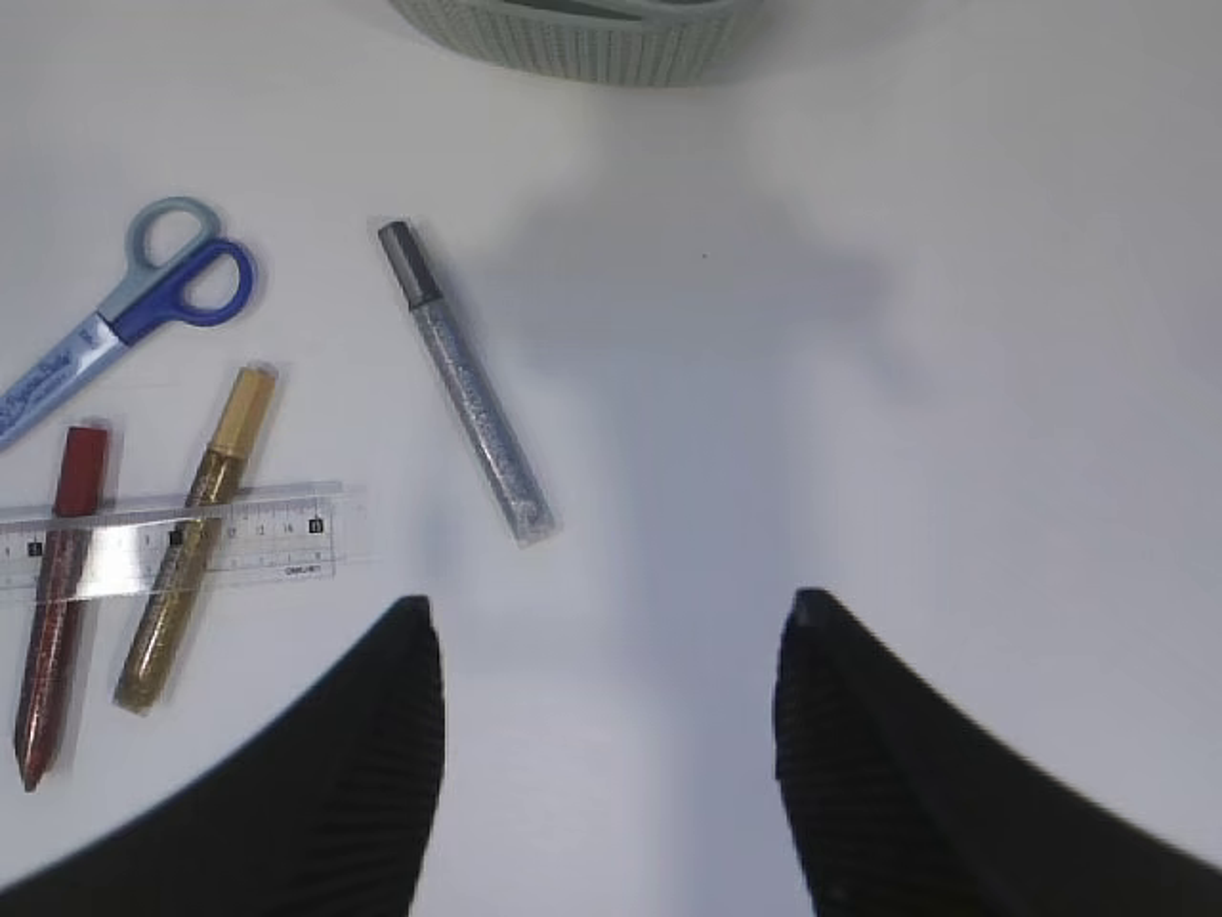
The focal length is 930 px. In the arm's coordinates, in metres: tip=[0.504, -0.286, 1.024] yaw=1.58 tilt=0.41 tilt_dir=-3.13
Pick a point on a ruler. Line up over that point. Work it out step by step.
Ruler: at (167, 535)
Going straight down, the gripper lands at: (594, 481)
Offset right in the picture ≈ -0.154 m
Offset up in the picture ≈ -0.018 m
Picture right, in the arm's axes = (cos(yaw), sin(yaw)) = (cos(1.58), sin(1.58)) = (-0.009, 1.000)
Picture up, in the arm's axes = (-sin(yaw), cos(yaw)) = (-1.000, -0.009)
Move = offset right × picture right + offset up × picture up = -0.154 × (-0.009, 1.000) + (-0.018) × (-1.000, -0.009) = (0.019, -0.154) m
Goal = tip + move = (0.504, -0.286) + (0.019, -0.154) = (0.523, -0.440) m
Length of the move = √(0.019² + (-0.154)²) = 0.155 m
Already lined up (within 0.02 m)? 0.155 ≥ 0.02, so no
